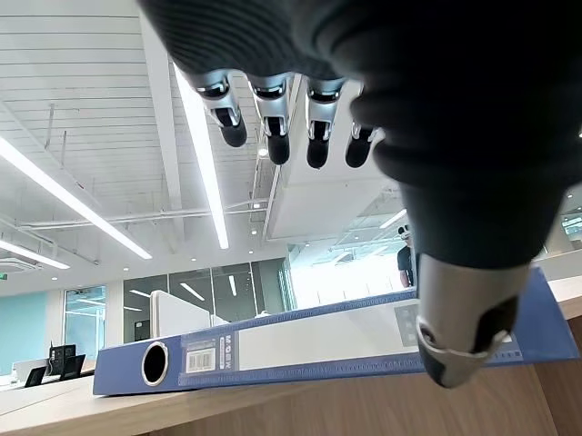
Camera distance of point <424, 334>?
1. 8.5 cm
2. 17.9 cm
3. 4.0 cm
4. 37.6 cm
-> 1.
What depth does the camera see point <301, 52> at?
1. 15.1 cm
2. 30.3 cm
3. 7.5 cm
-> 3.
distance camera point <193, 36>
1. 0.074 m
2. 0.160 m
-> 1.
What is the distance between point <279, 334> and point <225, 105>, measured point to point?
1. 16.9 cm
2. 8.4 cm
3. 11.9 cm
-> 3.
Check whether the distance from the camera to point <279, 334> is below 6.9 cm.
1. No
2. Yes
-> 1.
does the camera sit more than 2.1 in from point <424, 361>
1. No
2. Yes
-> 2.
